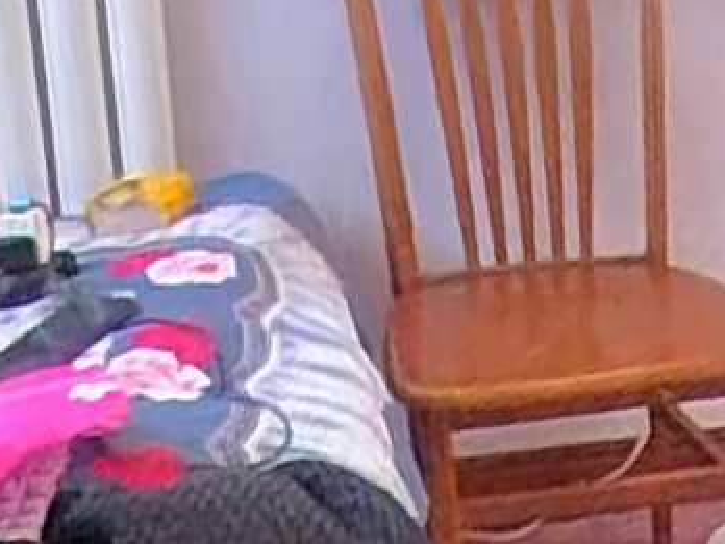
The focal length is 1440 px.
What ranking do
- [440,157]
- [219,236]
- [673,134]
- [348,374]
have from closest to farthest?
[348,374], [219,236], [673,134], [440,157]

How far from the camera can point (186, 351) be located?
128.9 cm

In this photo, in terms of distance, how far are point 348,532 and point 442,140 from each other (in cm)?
167.8

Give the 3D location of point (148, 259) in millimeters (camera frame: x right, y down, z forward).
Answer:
(-218, -13, 1497)

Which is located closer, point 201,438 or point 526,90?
point 201,438

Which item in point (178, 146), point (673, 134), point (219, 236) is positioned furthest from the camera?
point (178, 146)

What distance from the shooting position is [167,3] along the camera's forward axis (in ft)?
7.22

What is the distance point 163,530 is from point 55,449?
44.5 cm

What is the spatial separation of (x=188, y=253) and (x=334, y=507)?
825mm

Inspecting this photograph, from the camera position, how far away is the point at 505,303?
1729 mm

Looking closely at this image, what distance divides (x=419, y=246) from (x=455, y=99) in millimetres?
308

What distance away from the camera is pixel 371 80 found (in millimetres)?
2090

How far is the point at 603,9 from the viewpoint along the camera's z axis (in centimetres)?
198.3

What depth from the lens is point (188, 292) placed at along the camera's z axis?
139.9cm

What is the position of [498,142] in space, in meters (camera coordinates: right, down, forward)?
(0.206, -0.196, 2.170)

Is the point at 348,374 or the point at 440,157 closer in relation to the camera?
the point at 348,374

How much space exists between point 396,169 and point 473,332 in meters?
0.69

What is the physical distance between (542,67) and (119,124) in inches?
30.58

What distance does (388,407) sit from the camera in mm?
1445

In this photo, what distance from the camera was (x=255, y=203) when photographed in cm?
162.2

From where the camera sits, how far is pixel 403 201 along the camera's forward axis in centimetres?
231.0

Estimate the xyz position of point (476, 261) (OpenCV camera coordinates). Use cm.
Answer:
(17.3, -1.6, 219.4)

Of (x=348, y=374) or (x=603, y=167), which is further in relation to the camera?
(x=603, y=167)
